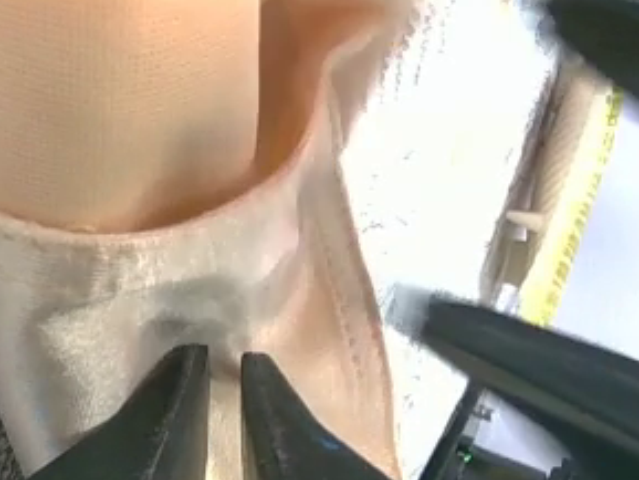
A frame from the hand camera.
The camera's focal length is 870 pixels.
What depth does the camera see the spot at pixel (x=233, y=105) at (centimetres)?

9.2 cm

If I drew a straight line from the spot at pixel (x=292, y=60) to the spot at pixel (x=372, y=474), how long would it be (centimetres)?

5.3 cm

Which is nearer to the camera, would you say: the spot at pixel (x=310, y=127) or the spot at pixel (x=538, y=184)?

The spot at pixel (x=310, y=127)

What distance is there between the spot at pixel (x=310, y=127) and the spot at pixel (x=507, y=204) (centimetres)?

40.6 cm

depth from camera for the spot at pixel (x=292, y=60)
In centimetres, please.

11.4 cm

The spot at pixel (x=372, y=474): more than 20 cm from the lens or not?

No

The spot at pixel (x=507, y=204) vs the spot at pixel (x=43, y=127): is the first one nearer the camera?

No

